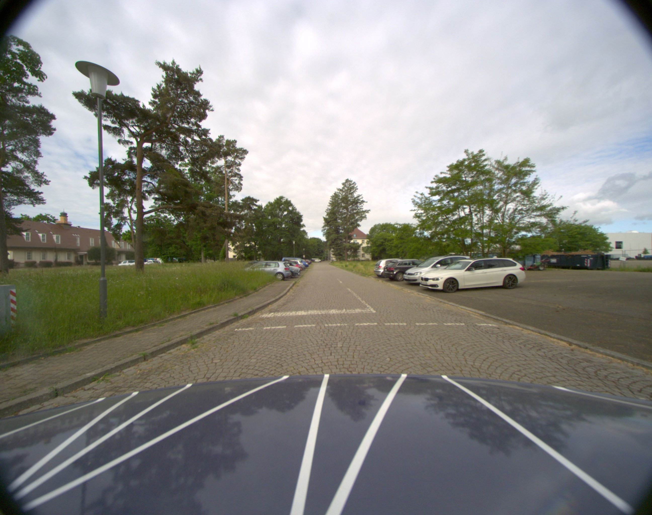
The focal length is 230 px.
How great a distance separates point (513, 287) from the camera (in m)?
10.2

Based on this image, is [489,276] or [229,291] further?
[489,276]

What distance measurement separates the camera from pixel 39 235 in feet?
260

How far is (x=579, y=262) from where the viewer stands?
910 inches

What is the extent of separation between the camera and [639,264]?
20792 mm

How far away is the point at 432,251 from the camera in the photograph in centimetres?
1903

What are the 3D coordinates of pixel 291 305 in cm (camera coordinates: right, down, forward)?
(-134, 172, 863)

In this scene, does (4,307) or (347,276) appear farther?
(347,276)

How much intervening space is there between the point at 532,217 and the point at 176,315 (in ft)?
79.6

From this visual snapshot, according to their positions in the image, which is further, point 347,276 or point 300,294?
point 347,276

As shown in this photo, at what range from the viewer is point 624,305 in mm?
7161

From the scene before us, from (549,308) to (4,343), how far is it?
496 inches

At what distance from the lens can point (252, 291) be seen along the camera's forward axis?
1039cm

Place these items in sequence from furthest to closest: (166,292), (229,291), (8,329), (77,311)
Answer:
1. (229,291)
2. (166,292)
3. (77,311)
4. (8,329)

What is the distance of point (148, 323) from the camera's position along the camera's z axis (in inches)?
213

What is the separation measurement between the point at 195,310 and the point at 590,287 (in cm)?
1632

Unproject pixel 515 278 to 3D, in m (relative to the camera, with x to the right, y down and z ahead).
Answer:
(8.48, 0.84, 10.32)

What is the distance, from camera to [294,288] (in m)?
13.5

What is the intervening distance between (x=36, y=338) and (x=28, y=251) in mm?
117840

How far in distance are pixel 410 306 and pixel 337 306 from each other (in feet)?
8.39

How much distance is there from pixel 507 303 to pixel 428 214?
12.5 meters

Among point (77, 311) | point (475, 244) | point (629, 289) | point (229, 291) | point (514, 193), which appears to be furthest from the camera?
point (475, 244)

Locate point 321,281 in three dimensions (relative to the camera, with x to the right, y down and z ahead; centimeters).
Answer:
(-41, 157, 1689)
